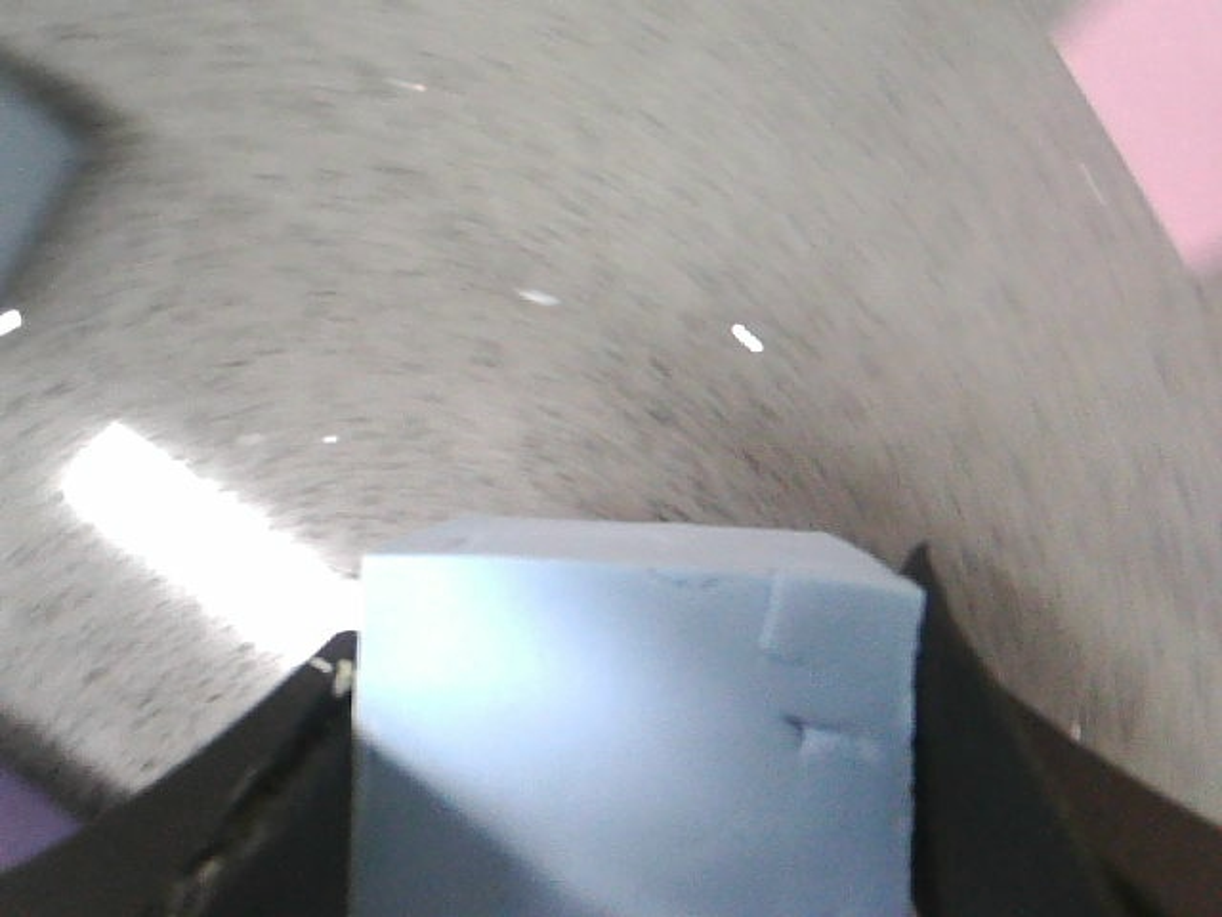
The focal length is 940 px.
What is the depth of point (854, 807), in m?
0.074
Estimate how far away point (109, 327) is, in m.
0.223
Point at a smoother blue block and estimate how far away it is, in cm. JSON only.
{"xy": [642, 721], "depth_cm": 9.5}
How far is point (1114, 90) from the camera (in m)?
0.234
